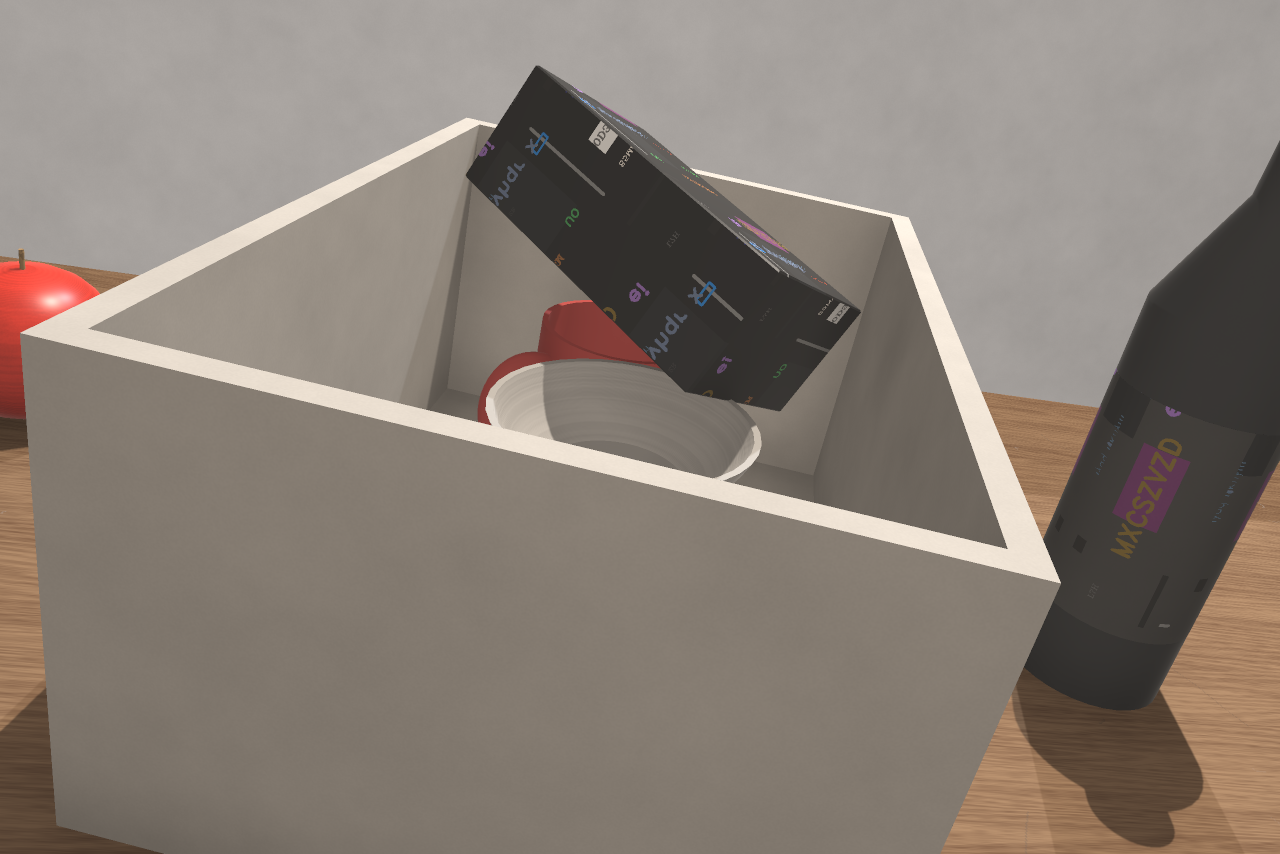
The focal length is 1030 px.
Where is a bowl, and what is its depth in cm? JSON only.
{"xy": [627, 415], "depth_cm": 47.0}
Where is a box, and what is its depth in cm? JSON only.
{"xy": [659, 248], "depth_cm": 43.4}
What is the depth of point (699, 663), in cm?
26.8
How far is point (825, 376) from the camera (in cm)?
62.1
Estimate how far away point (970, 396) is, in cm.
34.5
